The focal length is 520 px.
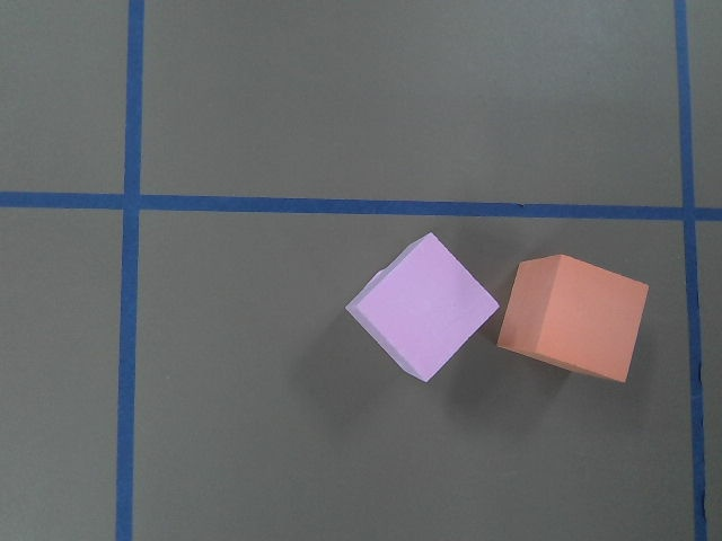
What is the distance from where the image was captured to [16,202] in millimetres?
333

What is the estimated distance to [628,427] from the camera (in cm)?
38.0

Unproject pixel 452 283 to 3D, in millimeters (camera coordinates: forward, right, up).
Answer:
(304, 53, -6)

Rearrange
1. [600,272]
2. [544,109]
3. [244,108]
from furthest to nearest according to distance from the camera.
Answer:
[544,109] > [244,108] > [600,272]

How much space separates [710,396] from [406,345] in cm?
25.7

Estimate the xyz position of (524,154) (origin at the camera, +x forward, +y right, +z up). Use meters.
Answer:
(0.379, 0.118, 0.085)

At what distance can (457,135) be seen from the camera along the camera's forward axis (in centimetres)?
37.3

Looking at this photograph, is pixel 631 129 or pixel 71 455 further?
pixel 631 129

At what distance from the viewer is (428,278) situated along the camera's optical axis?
11.90 inches

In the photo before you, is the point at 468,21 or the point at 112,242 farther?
the point at 468,21

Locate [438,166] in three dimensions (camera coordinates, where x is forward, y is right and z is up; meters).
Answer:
(0.370, 0.055, 0.075)

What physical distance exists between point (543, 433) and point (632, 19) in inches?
12.45

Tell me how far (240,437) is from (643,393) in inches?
11.37

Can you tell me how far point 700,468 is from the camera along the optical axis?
0.385 meters

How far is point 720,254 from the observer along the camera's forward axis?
39.6 cm

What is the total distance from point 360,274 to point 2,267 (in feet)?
0.750

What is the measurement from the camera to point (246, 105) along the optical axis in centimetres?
35.5

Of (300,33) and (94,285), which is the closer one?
(94,285)

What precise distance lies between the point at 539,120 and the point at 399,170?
4.39 inches

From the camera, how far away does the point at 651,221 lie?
15.33 inches

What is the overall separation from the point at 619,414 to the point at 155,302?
33.5 centimetres

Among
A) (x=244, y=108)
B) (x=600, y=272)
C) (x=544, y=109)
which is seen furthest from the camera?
(x=544, y=109)

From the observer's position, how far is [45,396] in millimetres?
331
